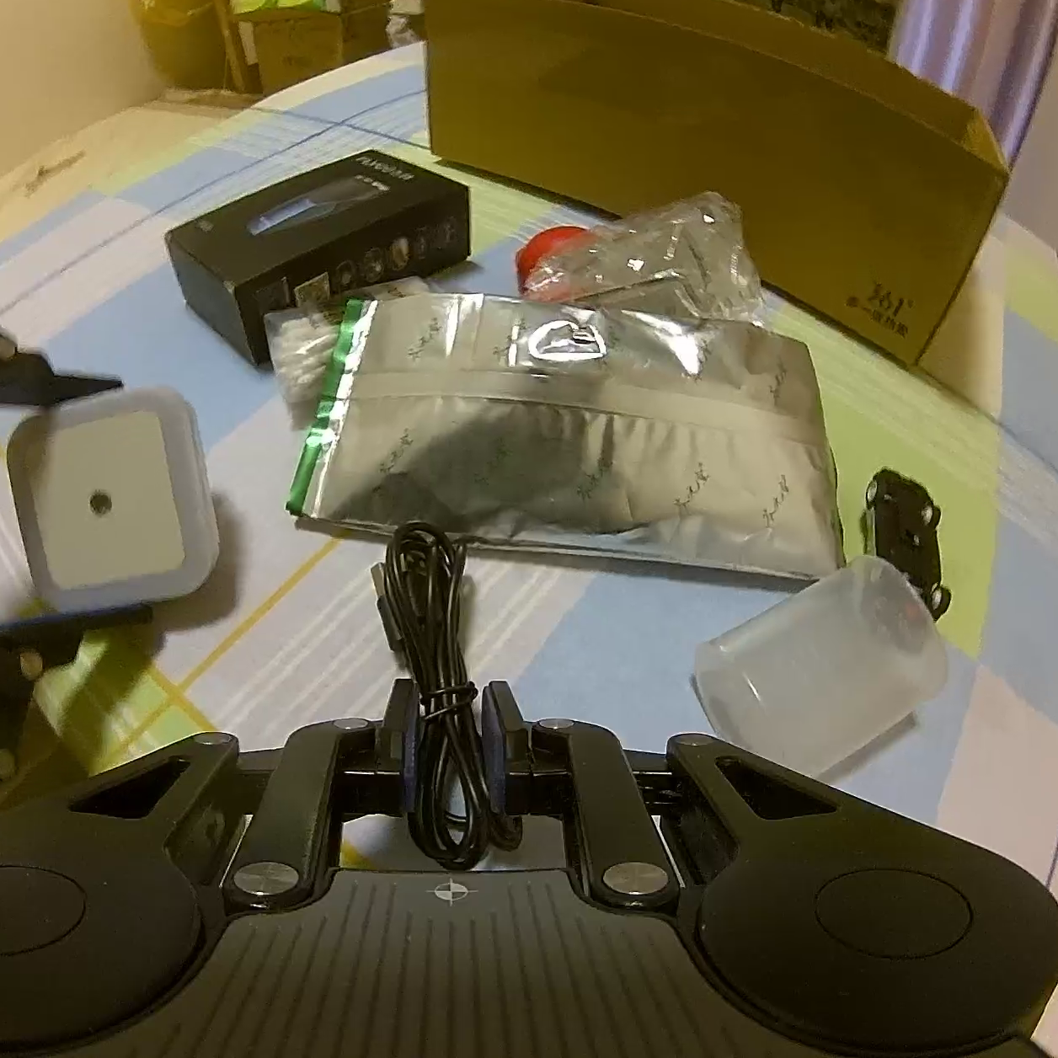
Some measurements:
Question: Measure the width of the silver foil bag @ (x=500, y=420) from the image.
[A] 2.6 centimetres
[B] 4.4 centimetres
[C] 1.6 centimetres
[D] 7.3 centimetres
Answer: D

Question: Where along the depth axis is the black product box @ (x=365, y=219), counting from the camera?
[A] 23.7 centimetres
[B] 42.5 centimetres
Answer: A

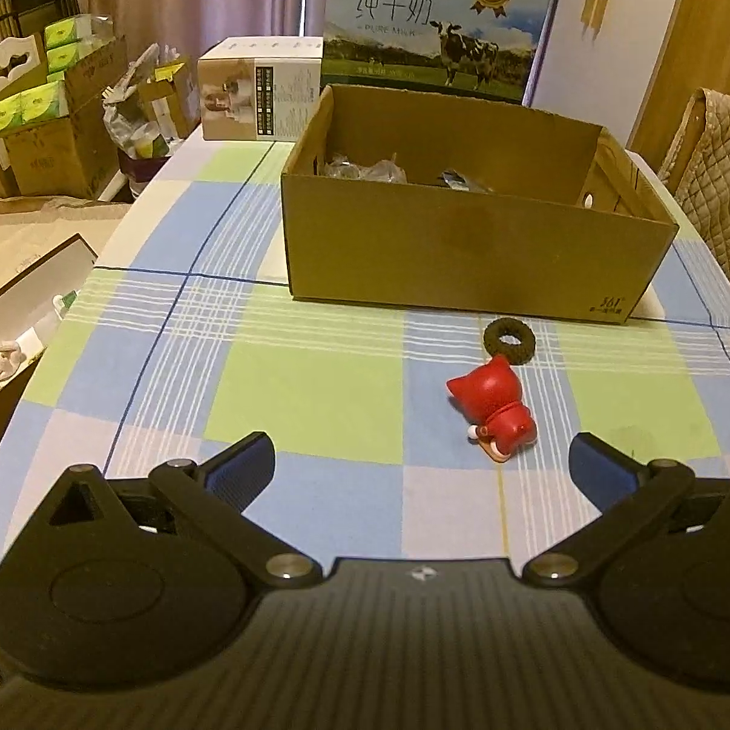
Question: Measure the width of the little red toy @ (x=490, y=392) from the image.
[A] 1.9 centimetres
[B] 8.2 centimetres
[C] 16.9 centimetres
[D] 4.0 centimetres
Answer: D

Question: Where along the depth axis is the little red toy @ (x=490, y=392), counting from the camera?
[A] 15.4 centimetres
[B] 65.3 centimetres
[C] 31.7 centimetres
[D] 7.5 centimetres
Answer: C

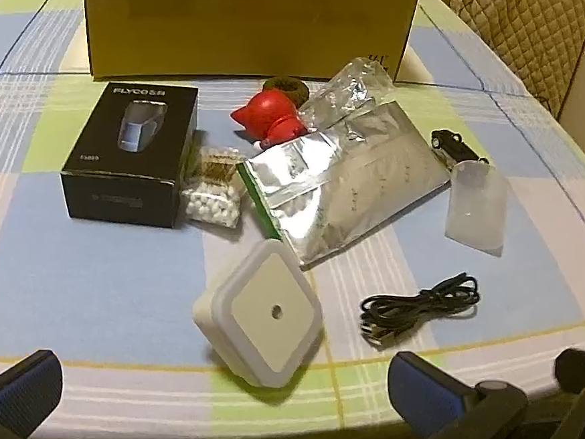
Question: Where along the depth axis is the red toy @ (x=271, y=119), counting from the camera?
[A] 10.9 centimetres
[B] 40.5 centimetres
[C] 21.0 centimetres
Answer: B

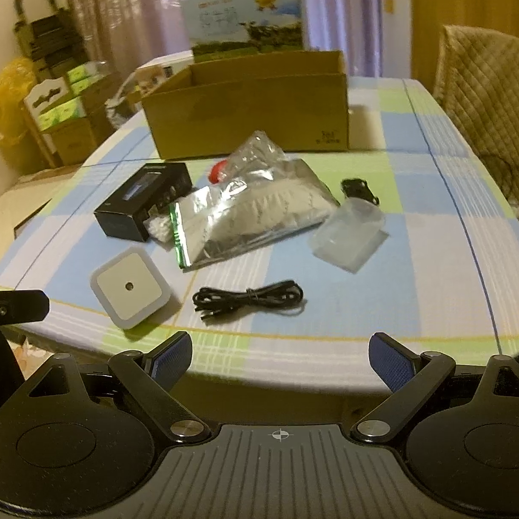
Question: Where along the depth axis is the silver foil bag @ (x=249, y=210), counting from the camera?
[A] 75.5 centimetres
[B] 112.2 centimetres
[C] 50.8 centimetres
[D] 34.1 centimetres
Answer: D

